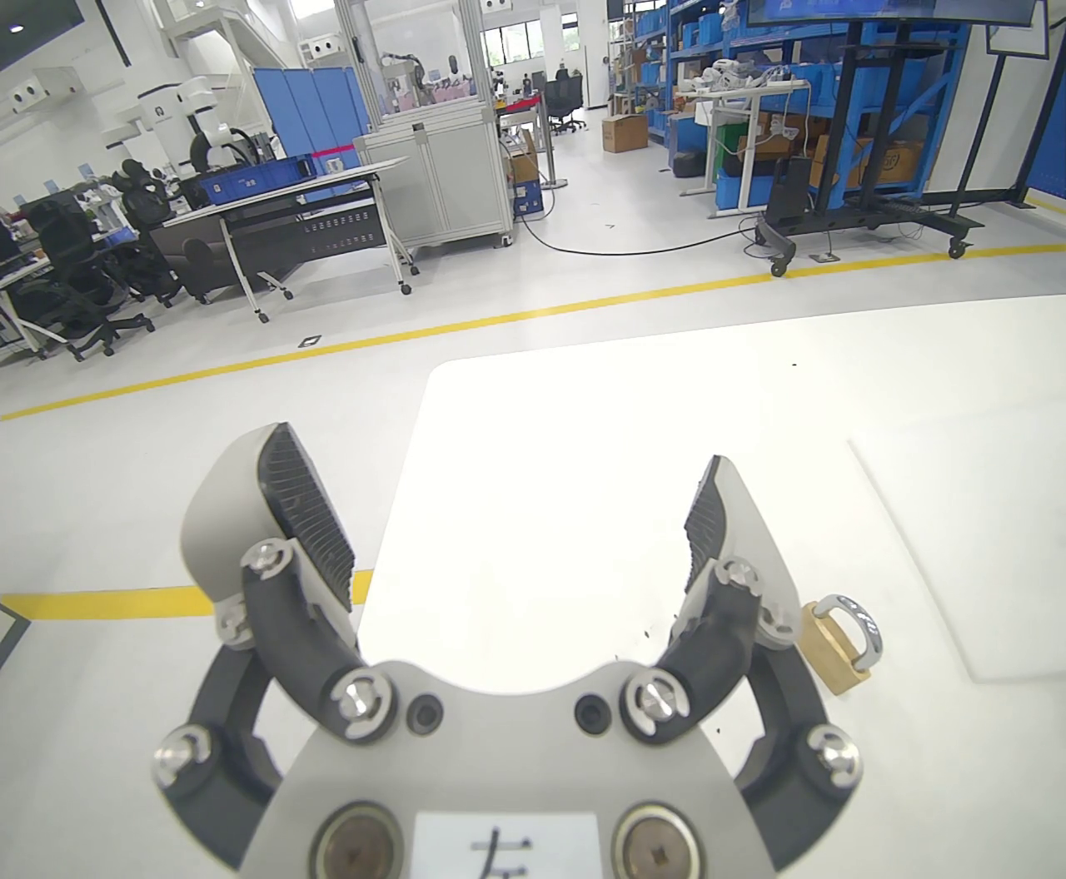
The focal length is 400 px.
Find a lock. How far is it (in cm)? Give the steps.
Position in the image: (827, 648)
Endpoints: (815, 602), (866, 679)
Size in pixels = √((866 - 815)² + (679 - 602)²) = 92 px
Physical size ≈ 4.6 cm
Depth = focal length × physical size / size in pixels = 400 × 4.6 / 92 = 20.0 cm
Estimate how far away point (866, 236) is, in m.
2.075
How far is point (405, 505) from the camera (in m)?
0.370
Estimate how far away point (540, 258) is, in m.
2.653
